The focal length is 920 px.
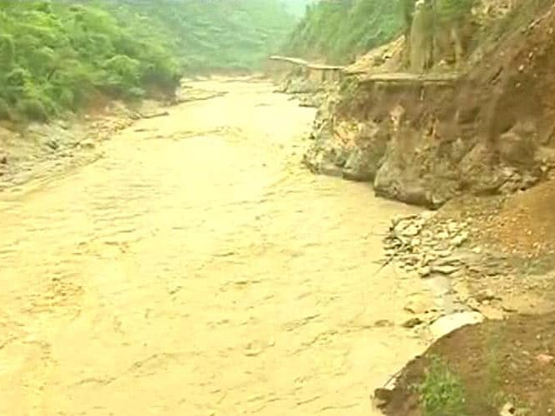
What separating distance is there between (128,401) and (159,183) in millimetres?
13517

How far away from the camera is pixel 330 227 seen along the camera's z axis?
1888cm

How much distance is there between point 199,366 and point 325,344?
181 centimetres

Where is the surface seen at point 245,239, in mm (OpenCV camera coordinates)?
(-620, 612, 18122)

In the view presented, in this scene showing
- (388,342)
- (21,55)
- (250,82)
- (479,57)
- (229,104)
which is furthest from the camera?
(250,82)

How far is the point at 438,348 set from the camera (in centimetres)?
1102

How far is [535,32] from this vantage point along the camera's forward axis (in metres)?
17.8

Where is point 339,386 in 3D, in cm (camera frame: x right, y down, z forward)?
(75, 218, 1129)

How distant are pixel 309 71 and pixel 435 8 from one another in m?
28.8

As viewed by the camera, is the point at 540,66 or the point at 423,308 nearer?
the point at 423,308

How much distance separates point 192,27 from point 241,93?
23.9 metres

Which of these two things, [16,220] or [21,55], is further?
[21,55]

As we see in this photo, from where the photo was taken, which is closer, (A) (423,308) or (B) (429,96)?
(A) (423,308)

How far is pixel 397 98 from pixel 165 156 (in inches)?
359

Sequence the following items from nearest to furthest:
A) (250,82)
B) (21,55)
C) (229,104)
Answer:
1. (21,55)
2. (229,104)
3. (250,82)

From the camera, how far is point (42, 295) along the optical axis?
588 inches

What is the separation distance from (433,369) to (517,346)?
1.11m

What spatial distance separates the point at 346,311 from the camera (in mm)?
13889

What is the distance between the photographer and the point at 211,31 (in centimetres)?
7622

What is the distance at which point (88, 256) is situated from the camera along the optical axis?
17167 mm

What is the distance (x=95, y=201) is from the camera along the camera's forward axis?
21.9 metres

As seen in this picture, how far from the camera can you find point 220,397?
11121 millimetres

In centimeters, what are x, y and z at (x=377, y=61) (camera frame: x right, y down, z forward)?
(290, -424, 2689)
